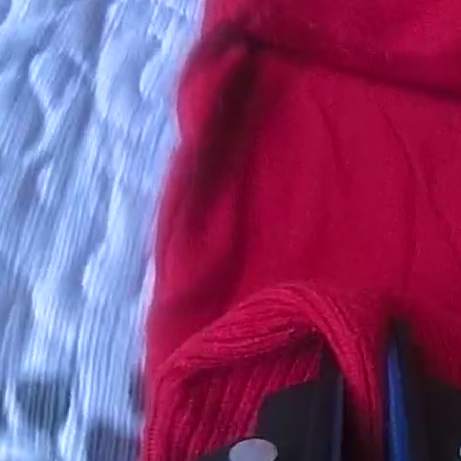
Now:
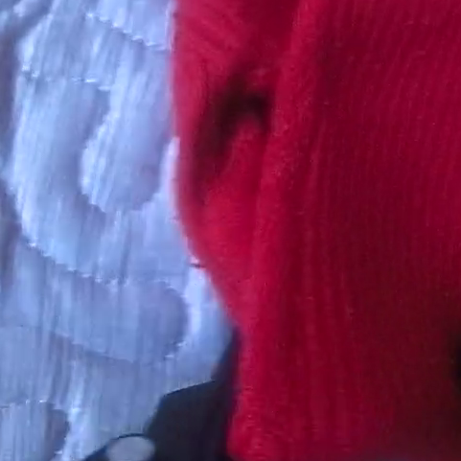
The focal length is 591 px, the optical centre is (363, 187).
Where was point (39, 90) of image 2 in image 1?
[118, 32]
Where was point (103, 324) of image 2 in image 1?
[145, 166]
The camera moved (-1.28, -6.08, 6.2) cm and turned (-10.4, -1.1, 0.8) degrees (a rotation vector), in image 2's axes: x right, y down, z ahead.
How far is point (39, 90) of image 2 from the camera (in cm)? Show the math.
Same point in image 1: (118, 32)
Lens distortion: too large to triangulate
Depth: about 10.2 cm
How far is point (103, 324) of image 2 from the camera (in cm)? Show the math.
Same point in image 1: (145, 166)
Lens distortion: too large to triangulate
Depth: about 10.1 cm
